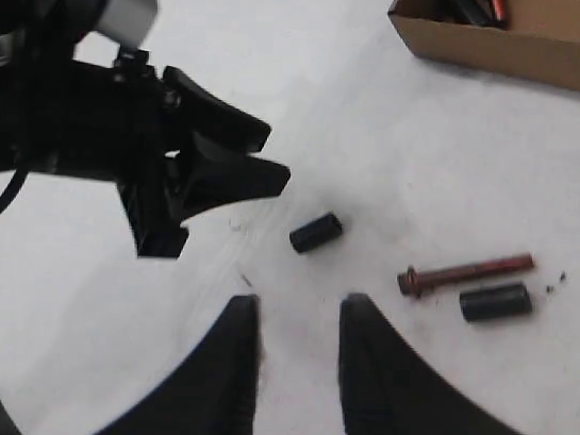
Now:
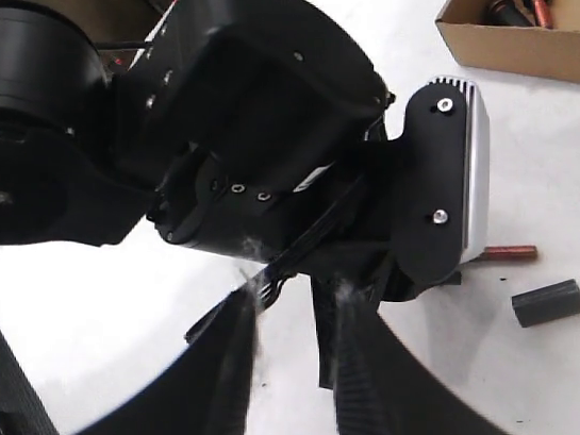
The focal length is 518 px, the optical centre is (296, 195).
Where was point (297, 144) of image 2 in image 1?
moved
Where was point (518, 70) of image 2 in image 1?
[473, 65]
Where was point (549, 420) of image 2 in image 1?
out of view
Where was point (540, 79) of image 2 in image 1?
[495, 75]
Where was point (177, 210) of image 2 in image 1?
moved
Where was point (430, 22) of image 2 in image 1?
[384, 5]
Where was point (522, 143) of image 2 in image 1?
[476, 144]
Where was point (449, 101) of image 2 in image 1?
moved
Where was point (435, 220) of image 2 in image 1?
hidden
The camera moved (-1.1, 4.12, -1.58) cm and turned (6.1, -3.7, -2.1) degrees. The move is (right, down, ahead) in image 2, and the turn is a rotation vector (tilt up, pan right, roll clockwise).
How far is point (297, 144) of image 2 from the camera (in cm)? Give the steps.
Same point in image 1: it moved, so can't triangulate
Depth ≈ 16.4 cm
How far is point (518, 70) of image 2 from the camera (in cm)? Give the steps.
Same point in image 1: (473, 65)
Lens distortion: small
Corrected for the turn = (473, 65) rotated by (-6.1, 3.7, 2.1) degrees = (511, 127)
Parallax in y = 127 − 70 = 57 px
Pixels from centre = 127 − 195 = -68 px
Depth = (focal length × move down − pixels from centre × move ahead) ÷ parallax = (518 × 4.12 − (-68) × (-1.58)) ÷ 57 = (2134.16 − 107.44) ÷ 57 = 2026.72 ÷ 57 = 35.6 cm
